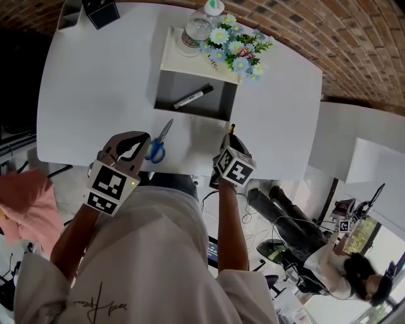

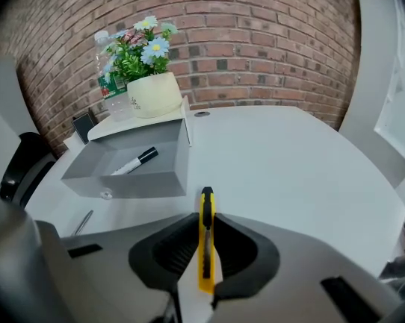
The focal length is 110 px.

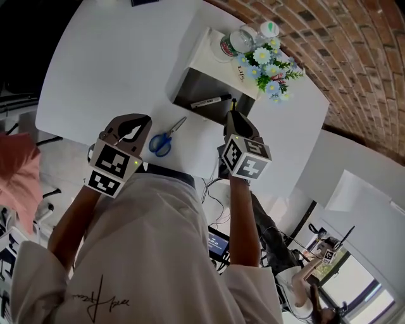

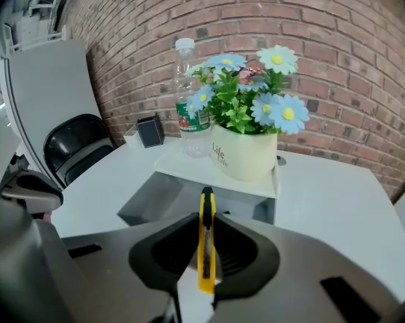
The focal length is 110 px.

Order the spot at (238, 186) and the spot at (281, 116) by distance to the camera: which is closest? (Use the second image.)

the spot at (238, 186)

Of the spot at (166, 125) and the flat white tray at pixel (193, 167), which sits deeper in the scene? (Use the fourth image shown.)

the spot at (166, 125)

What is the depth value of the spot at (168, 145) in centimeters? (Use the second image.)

24.1 cm

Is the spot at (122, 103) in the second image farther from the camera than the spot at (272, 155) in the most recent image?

yes

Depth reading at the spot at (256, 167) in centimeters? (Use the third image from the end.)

18.3 cm

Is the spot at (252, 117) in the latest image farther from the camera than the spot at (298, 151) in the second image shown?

no

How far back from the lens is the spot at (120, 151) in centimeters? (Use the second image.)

25.2 cm

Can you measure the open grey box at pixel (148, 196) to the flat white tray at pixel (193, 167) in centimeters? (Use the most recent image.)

11.2 cm

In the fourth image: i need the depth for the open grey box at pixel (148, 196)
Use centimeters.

22.1 cm

